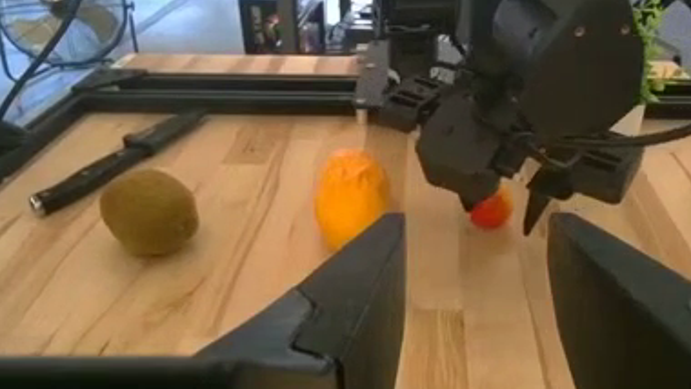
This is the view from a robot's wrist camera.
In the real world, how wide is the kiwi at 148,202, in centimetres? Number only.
7
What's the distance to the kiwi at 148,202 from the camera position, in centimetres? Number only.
41
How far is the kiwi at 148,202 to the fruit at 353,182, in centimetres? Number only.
14
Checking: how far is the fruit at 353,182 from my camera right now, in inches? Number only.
17
